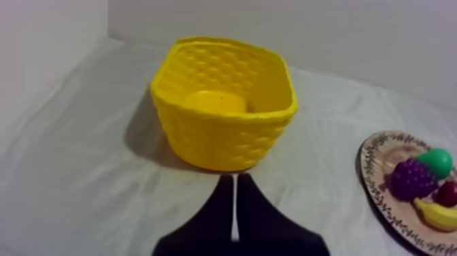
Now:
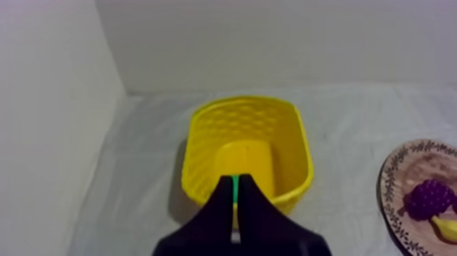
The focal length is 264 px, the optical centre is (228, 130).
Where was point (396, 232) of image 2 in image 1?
[378, 204]
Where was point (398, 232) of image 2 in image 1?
[381, 205]
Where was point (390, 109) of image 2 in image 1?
[371, 103]
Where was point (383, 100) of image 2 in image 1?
[364, 95]
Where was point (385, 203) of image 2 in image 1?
[366, 175]
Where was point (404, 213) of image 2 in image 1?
[386, 189]
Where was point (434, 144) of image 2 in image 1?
[414, 139]
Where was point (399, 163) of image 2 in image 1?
[379, 145]
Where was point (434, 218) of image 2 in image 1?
[416, 200]
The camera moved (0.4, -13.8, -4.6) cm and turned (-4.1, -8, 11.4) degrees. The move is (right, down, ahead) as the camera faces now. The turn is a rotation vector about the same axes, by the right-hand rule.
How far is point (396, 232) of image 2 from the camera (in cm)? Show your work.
Match in image 1: (378, 204)
Lens distortion: too large to triangulate
Estimated depth ≈ 36.1 cm
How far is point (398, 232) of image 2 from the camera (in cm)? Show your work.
Match in image 1: (381, 205)
Lens distortion: too large to triangulate
Estimated depth ≈ 36.1 cm
